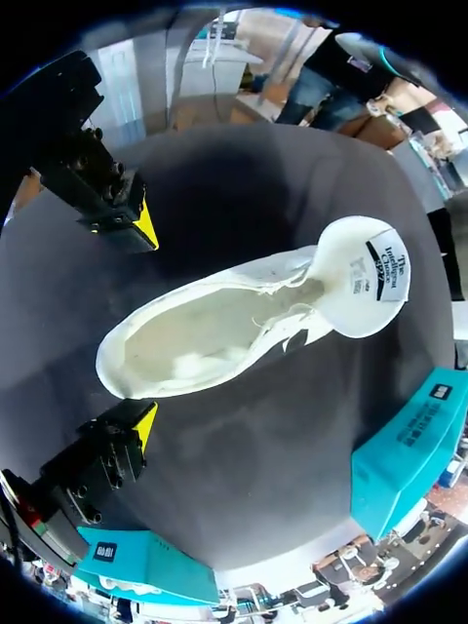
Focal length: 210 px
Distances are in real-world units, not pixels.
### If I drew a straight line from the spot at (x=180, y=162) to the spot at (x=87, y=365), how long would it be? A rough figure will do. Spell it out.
thirty centimetres

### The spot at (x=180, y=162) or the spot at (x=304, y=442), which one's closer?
the spot at (x=180, y=162)

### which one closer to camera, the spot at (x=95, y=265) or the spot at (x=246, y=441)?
the spot at (x=95, y=265)

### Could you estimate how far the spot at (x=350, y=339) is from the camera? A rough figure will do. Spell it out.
twenty-seven centimetres

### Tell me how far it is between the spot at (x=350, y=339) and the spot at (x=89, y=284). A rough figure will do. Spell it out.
thirty-seven centimetres

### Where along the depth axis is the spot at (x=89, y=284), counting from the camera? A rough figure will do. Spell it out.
twenty-one centimetres

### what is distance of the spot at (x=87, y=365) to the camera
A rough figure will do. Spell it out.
twenty-one centimetres

